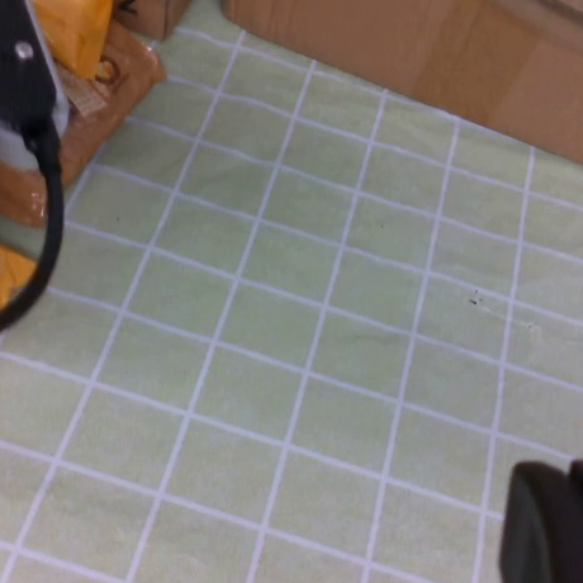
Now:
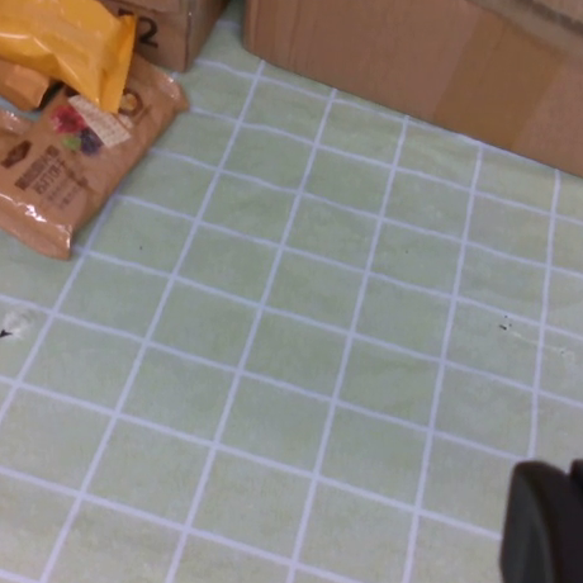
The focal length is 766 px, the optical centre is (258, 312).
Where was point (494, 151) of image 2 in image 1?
[471, 127]
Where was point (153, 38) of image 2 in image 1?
[133, 5]
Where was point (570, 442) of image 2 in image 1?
[535, 415]
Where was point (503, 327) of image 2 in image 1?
[474, 302]
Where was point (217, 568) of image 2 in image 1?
[189, 532]
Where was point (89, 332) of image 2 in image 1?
[65, 302]
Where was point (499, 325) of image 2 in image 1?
[470, 299]
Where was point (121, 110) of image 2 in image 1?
[97, 78]
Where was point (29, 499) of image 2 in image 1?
[5, 465]
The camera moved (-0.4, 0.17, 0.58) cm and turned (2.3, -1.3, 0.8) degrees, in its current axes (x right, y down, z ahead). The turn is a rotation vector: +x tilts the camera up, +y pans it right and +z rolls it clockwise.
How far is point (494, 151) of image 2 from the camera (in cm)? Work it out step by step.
Match in image 1: (471, 127)
Lens distortion: small
Without the rotation = (471, 127) rotated by (-2.3, 1.3, -0.8) degrees = (485, 155)
Disparity in x = 485 - 494 = -9 px, too small to triangulate
Estimated depth ≈ 49.0 cm
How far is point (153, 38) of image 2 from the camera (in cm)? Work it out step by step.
Match in image 1: (133, 5)
Lens distortion: small
Without the rotation = (133, 5) rotated by (-2.3, 1.3, -0.8) degrees = (149, 43)
Disparity in y = 43 - 38 = 5 px, too small to triangulate
Estimated depth ≈ 47.1 cm
